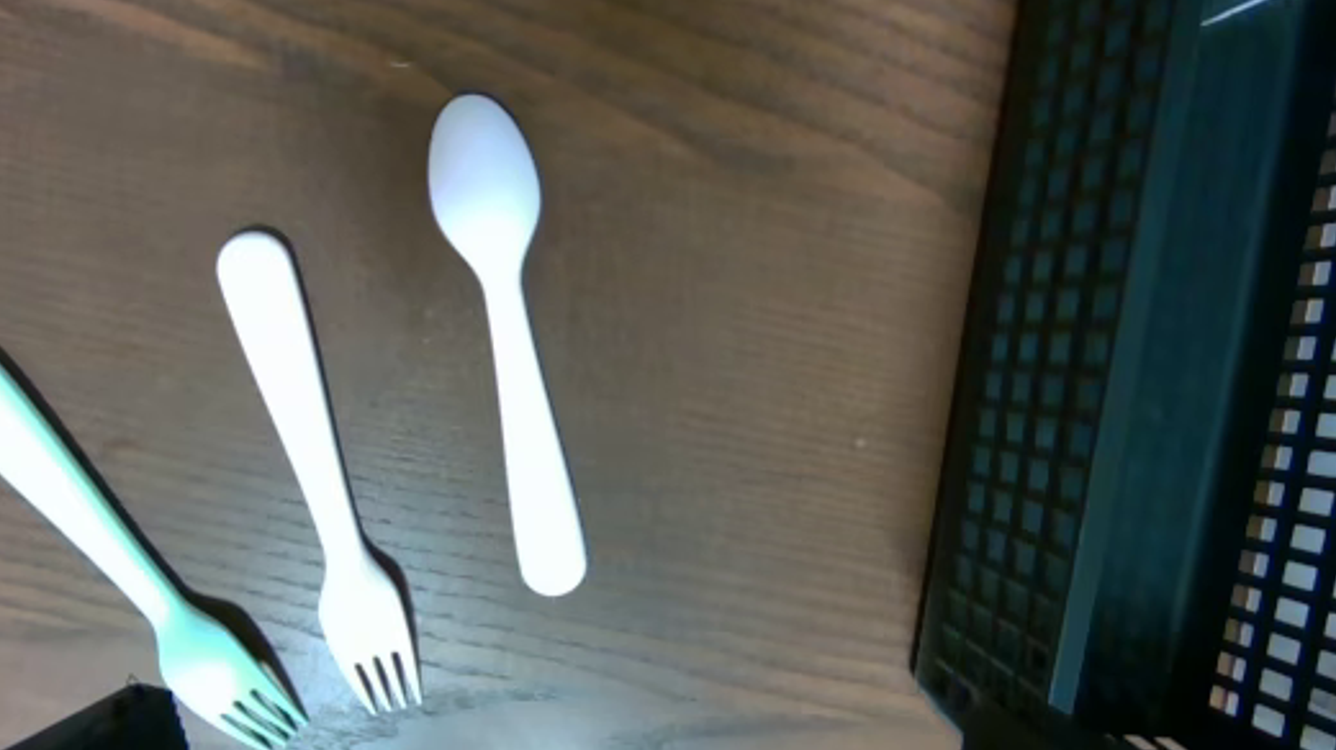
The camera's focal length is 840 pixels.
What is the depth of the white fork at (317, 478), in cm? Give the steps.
Real size ≈ 16.0 cm
Edges: (240, 235), (391, 707)
Apparent size = √((391 - 240)² + (707 - 235)²) = 496 px
Depth = focal length × real size / apparent size = 840 × 16.0 / 496 = 27.1 cm
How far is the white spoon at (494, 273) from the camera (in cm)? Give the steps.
Real size ≈ 15.9 cm
Edges: (472, 97), (535, 589)
Apparent size = √((535 - 472)² + (589 - 97)²) = 496 px
Depth = focal length × real size / apparent size = 840 × 15.9 / 496 = 26.9 cm
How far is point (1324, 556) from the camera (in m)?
0.265
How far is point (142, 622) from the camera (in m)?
0.268
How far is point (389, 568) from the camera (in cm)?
27.5
